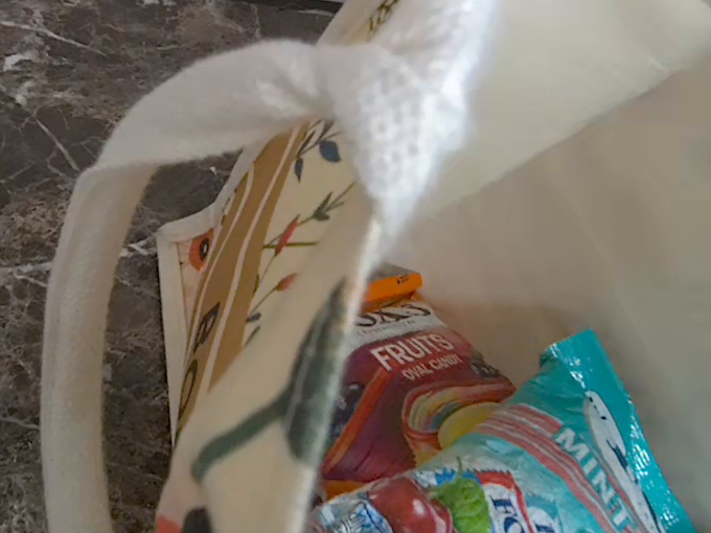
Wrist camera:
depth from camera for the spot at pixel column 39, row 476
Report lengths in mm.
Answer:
313mm.
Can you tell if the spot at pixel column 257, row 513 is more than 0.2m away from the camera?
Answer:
No.
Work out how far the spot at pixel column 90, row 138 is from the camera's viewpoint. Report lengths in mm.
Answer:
398mm.
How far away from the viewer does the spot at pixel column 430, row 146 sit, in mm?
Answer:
80mm.
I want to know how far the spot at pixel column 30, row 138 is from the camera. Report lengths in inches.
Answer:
15.0in.
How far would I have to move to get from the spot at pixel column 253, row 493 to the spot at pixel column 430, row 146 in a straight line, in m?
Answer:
0.040m.
